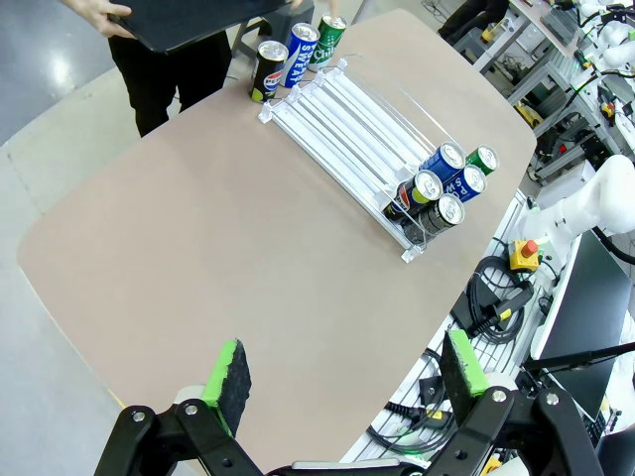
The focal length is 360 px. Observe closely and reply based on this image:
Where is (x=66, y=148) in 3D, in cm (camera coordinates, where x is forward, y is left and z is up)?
(132.8, 114.7, 43.2)

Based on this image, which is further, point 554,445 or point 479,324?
point 479,324

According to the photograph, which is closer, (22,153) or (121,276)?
(121,276)

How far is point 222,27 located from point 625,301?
1522 millimetres

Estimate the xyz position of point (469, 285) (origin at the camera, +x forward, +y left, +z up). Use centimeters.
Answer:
(83.2, -37.8, -10.6)

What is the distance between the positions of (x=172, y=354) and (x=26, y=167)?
1455 millimetres

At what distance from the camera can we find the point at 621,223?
627 millimetres

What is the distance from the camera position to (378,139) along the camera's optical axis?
693 millimetres

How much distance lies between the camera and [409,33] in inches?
34.96

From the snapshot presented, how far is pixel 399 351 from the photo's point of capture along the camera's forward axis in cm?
57.2

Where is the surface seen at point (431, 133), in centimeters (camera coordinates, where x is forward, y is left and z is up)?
(76.0, -25.8, 24.7)

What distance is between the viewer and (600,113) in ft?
5.31

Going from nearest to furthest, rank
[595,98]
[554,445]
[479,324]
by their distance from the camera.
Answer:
1. [554,445]
2. [479,324]
3. [595,98]

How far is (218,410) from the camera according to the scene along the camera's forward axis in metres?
0.10

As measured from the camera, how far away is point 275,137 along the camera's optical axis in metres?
0.62

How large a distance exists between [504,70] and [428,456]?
315.7 cm

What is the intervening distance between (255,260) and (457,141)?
0.56 metres

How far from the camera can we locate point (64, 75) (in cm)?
142.6

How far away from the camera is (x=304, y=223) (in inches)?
23.19

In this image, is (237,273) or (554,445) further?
(237,273)

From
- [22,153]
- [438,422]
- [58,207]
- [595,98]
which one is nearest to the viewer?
[58,207]

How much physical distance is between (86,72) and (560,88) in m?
3.05

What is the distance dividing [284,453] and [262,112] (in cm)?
56.4
